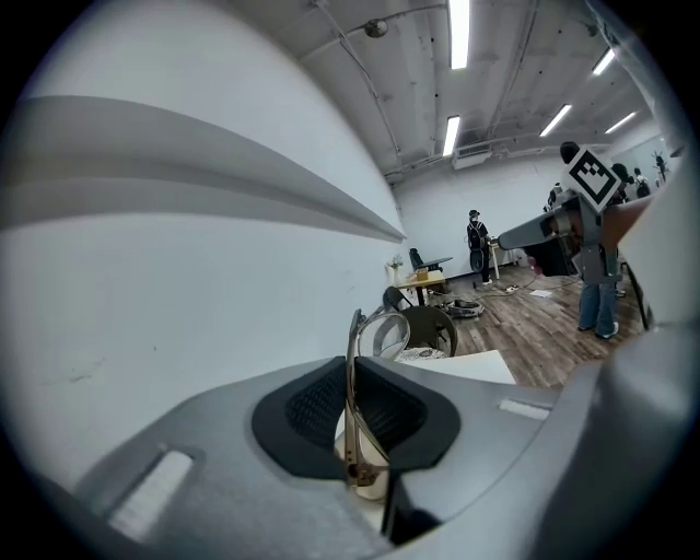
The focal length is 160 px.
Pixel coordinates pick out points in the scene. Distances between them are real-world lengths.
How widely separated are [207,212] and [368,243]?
53.02 inches

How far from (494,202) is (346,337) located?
5413mm

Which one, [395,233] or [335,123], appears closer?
[335,123]

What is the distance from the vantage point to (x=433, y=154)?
324.7cm

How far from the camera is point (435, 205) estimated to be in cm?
423.4

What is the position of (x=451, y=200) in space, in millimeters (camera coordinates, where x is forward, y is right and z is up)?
(4032, 2907, 2152)

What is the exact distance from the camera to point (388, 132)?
7.477 feet

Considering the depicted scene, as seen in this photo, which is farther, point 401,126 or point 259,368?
point 401,126

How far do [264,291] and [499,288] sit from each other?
370.8 centimetres

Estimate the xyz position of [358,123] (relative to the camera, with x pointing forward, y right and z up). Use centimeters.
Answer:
(194.7, 13.3, 230.5)

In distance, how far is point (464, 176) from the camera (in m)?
3.754

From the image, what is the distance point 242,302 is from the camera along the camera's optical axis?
407 millimetres

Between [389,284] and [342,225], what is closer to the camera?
[342,225]

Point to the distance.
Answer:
(477, 246)

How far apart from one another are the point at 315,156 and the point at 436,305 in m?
2.714

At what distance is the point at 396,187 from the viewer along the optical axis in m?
4.626

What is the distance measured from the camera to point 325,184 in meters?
0.699

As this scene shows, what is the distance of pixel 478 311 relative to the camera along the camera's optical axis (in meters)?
1.903
